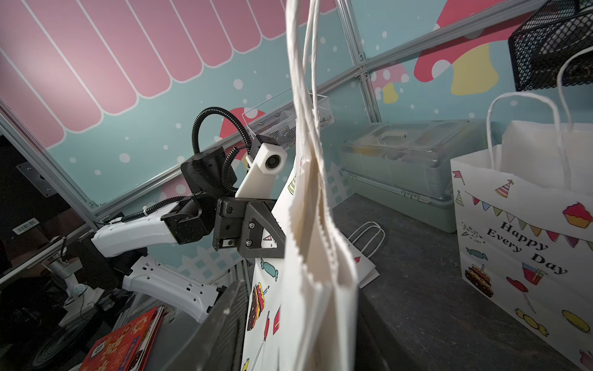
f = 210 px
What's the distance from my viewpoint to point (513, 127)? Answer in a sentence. Measured from the camera, point (513, 127) is 33.9 centimeters away.
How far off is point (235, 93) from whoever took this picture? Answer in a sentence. The distance between the lens and point (235, 93) is 69.7 centimeters.
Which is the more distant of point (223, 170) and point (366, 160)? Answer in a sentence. Of point (223, 170) and point (366, 160), the one with the larger depth is point (366, 160).
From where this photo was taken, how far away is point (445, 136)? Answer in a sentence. The distance between the lens and point (445, 136) is 50.2 centimeters.
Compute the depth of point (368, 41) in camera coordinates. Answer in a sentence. In camera coordinates, point (368, 41) has a depth of 73.1 centimeters.
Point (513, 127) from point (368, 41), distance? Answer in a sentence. Measured in 3D, the distance from point (513, 127) to point (368, 41) is 55.0 centimeters.
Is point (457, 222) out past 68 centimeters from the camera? no
